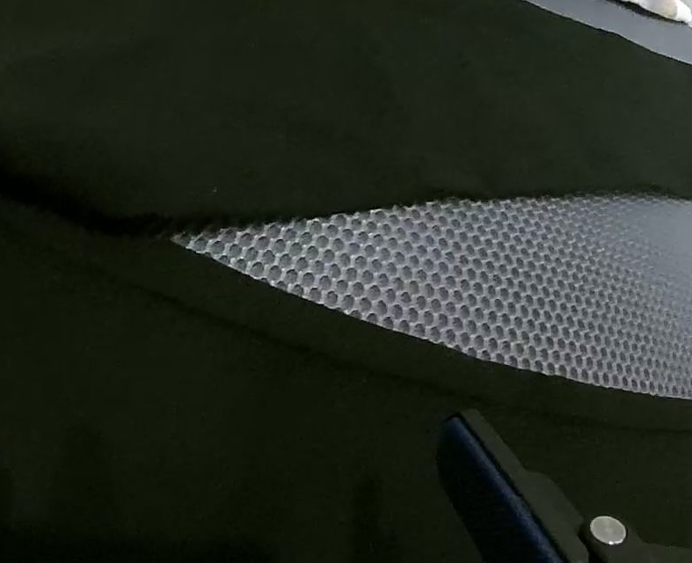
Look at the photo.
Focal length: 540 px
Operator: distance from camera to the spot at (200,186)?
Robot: 182 mm
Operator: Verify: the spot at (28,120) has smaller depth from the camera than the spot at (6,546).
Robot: no
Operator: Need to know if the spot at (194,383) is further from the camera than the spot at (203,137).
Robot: no
